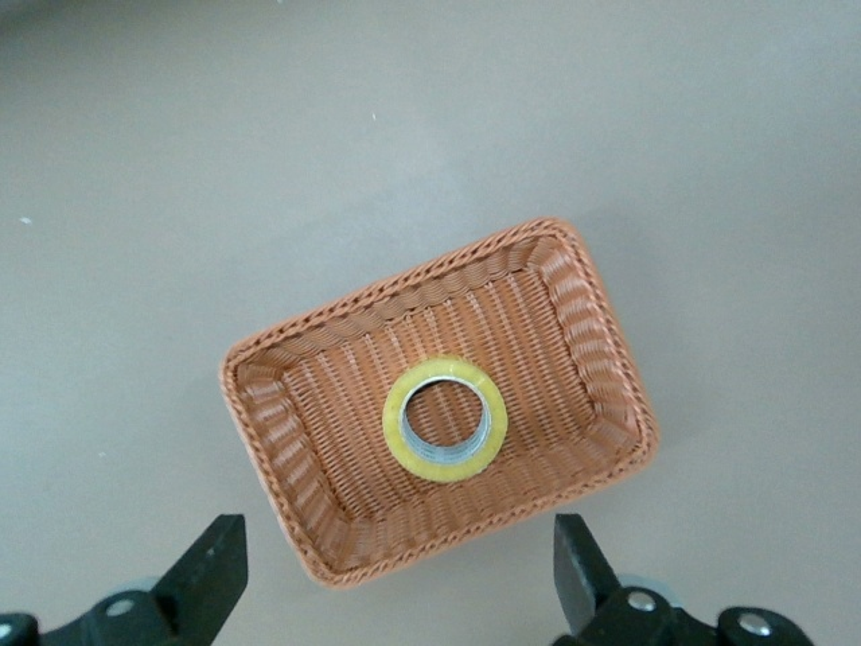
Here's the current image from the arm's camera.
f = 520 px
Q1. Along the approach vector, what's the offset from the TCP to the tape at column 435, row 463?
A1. 0.298 m

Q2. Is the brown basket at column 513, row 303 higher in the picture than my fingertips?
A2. yes

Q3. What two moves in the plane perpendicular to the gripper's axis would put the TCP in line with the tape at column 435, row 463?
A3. right: 0.010 m / down: 0.085 m

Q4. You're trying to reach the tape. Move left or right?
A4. right

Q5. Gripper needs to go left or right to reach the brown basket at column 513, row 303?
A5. right

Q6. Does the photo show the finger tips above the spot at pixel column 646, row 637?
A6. yes

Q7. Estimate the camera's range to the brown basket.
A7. 0.511 m

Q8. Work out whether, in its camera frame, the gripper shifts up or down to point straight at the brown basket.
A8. up

